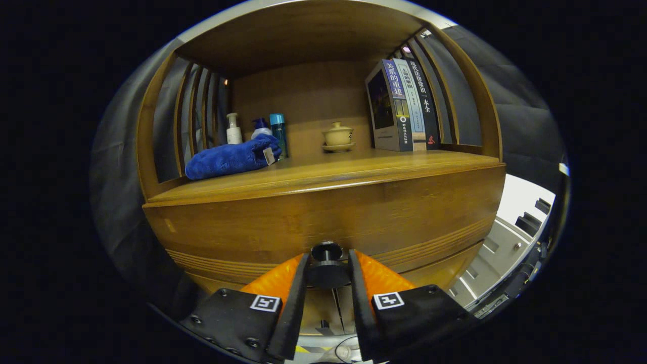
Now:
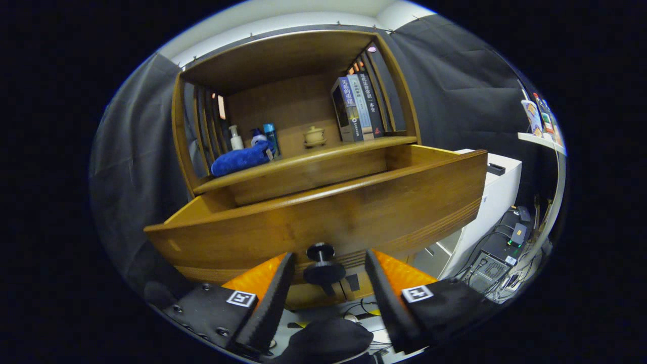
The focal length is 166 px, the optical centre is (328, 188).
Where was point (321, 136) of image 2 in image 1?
[347, 138]
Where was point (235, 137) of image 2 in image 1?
[233, 127]
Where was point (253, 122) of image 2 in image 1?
[259, 110]
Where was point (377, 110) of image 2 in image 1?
[433, 111]
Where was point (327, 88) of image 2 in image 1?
[361, 78]
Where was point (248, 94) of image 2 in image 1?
[259, 77]
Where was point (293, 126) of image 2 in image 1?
[310, 120]
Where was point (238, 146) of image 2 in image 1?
[235, 140]
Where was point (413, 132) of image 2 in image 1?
[495, 150]
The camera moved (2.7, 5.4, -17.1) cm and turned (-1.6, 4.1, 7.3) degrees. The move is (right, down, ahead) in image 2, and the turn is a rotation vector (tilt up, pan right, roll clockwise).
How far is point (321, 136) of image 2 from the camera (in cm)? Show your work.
Same point in image 1: (347, 138)
Lens distortion: too large to triangulate
Estimated depth ≈ 54.8 cm
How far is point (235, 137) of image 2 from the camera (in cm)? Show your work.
Same point in image 1: (233, 127)
Lens distortion: too large to triangulate
Estimated depth ≈ 54.4 cm
